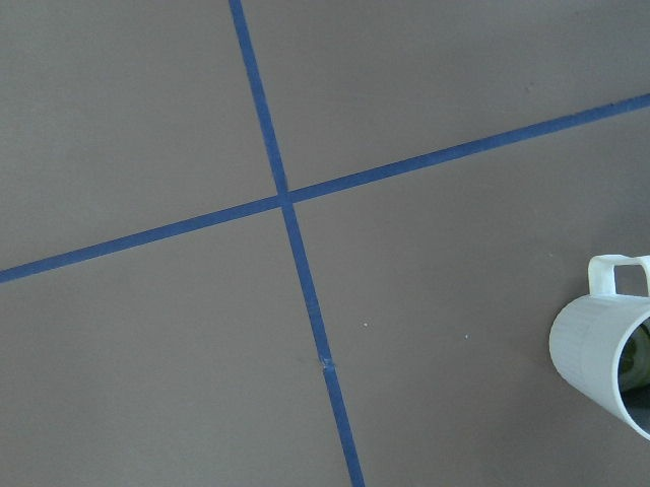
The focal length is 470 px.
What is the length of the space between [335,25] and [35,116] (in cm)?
26.0

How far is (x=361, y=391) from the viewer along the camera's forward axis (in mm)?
374

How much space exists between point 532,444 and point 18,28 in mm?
539

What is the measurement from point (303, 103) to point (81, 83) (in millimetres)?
185

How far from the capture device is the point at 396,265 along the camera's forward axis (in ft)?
1.229

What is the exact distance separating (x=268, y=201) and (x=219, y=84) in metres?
0.104

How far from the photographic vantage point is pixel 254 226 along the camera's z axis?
0.381m

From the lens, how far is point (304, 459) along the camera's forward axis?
375mm

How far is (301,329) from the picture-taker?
1.238 ft

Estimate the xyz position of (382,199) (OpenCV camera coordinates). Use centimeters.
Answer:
(4.5, -3.7, 37.6)

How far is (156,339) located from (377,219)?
20.2 centimetres

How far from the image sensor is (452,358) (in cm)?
37.1

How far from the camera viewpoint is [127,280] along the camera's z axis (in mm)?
385

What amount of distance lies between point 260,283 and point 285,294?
0.073 ft

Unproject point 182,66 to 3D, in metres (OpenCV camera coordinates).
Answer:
(-0.117, -0.147, 0.386)

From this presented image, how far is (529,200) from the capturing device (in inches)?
14.59

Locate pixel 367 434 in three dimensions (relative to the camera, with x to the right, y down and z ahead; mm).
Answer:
(33, 149, 373)

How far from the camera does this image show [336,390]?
37.5 centimetres
